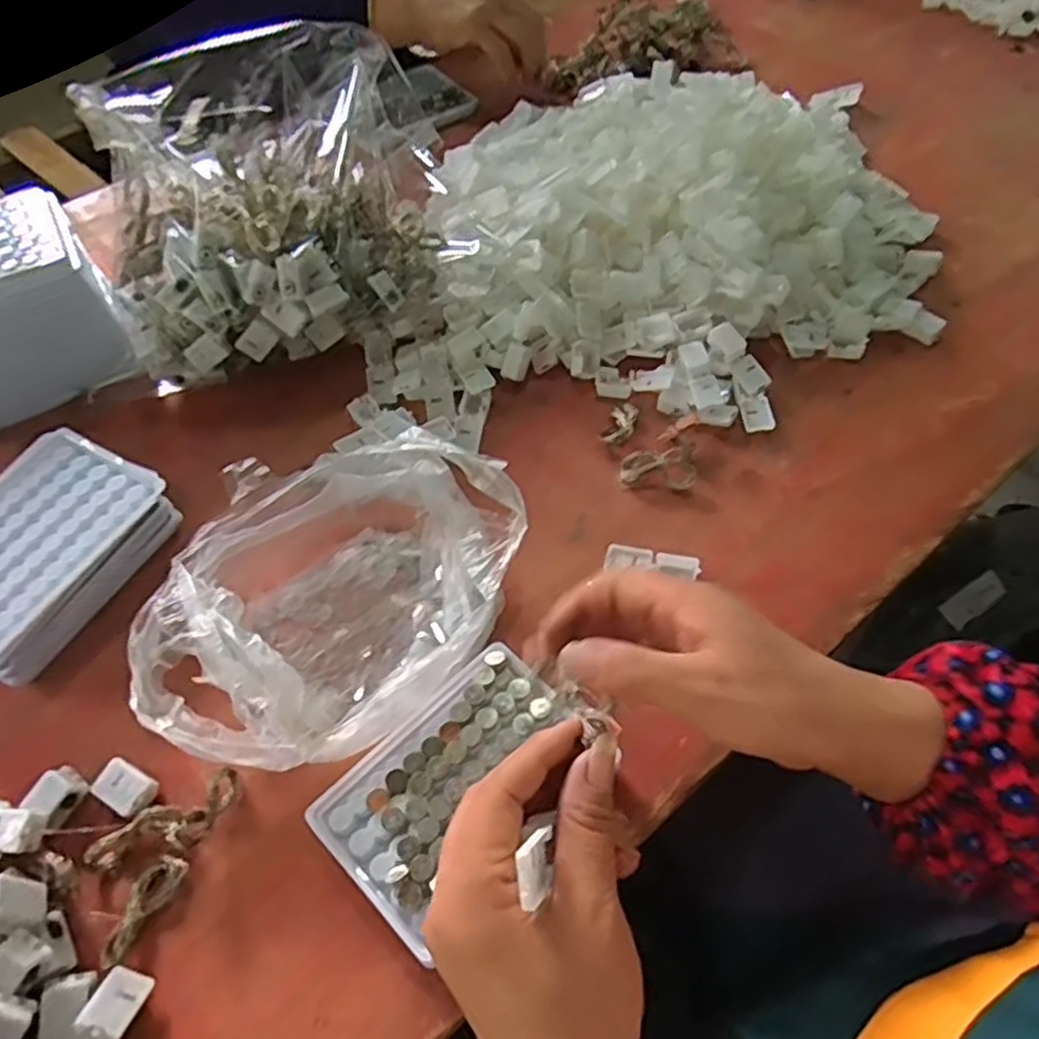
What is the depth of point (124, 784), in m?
0.372
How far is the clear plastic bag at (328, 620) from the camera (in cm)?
41.1
